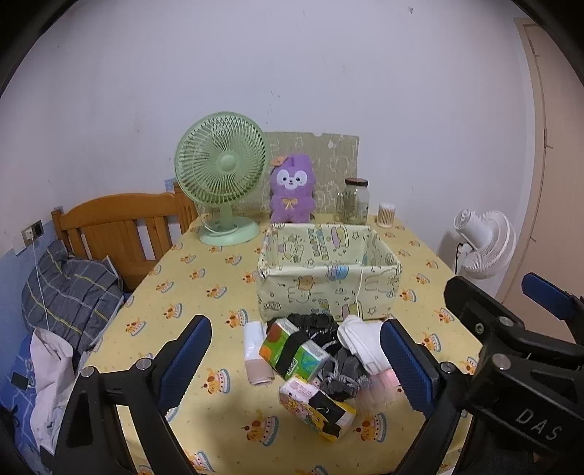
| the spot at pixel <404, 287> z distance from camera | 40.2 cm |
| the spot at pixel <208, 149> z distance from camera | 40.9 cm |
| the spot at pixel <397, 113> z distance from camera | 60.7 cm |
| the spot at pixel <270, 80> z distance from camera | 55.8 cm |
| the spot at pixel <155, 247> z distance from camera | 79.6 cm |
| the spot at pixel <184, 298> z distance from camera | 37.0 cm |
